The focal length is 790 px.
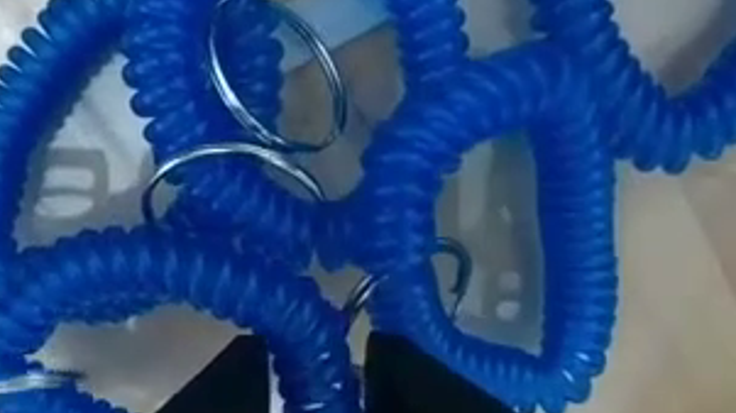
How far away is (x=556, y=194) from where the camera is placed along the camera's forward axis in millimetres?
117

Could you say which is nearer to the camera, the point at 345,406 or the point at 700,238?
the point at 345,406

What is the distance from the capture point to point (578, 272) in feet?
0.39

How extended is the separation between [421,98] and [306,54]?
22mm

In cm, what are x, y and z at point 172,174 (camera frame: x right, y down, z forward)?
(-2.7, -0.4, 10.5)

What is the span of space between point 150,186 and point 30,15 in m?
0.04

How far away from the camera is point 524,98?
11.0cm

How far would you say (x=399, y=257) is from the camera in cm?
10.7

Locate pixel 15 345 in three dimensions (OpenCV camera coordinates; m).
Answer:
(-0.050, 0.020, 0.106)

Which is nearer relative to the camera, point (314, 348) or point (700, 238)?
point (314, 348)

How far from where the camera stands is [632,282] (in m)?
0.14

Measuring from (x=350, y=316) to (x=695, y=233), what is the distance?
6.2 centimetres

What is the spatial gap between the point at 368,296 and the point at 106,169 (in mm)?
47

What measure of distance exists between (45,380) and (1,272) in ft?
0.06

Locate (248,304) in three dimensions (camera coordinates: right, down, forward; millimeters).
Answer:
(-16, 13, 101)

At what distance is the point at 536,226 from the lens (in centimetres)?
13.1

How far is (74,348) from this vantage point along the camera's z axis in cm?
12.5

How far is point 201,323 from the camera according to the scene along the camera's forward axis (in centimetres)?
12.7

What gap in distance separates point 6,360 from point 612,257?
0.288 ft

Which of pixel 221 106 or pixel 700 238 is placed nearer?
pixel 221 106

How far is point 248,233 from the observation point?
0.345 feet
